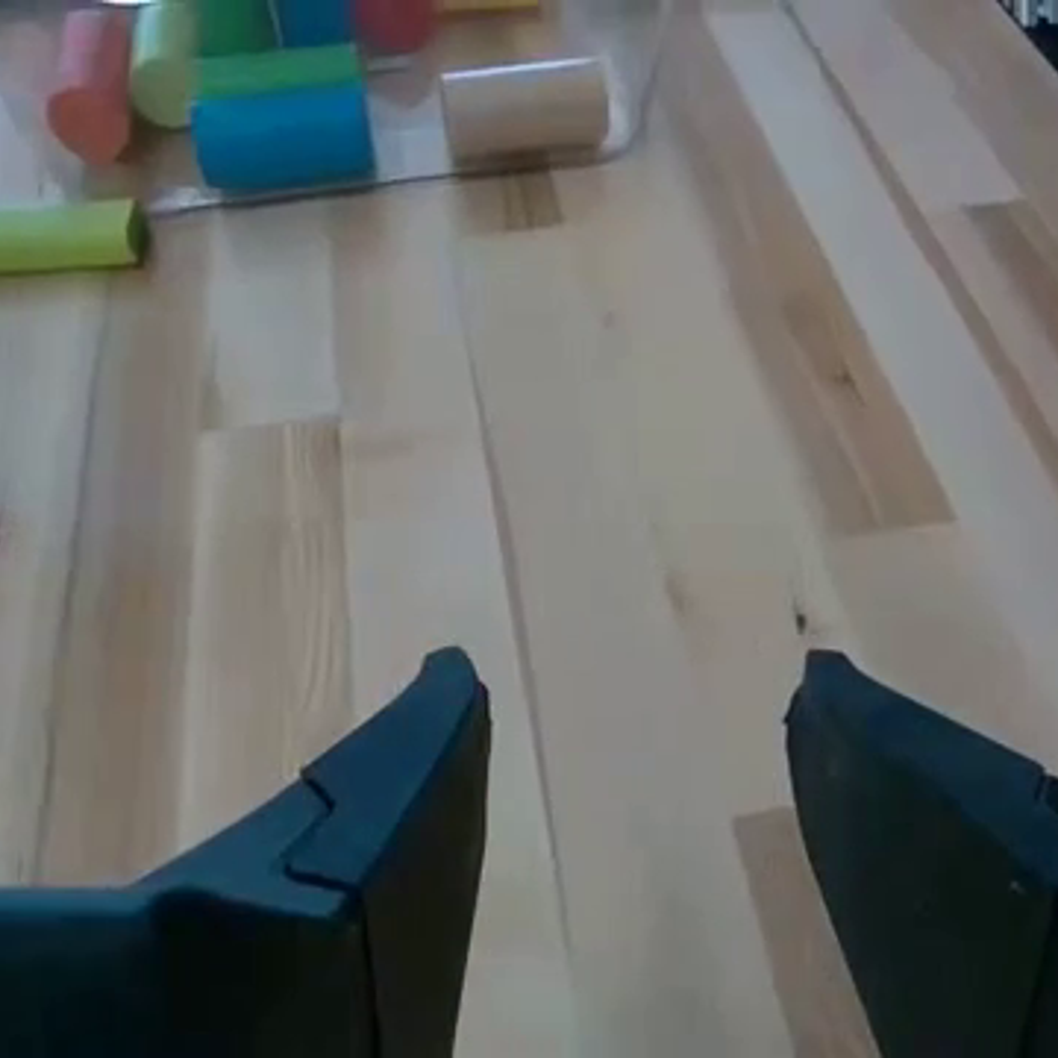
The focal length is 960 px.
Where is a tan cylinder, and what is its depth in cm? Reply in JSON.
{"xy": [527, 107], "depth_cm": 36.4}
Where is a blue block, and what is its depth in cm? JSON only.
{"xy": [280, 142], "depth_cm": 34.9}
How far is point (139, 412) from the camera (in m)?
0.304
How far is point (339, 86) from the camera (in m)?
0.353
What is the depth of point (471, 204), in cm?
36.4
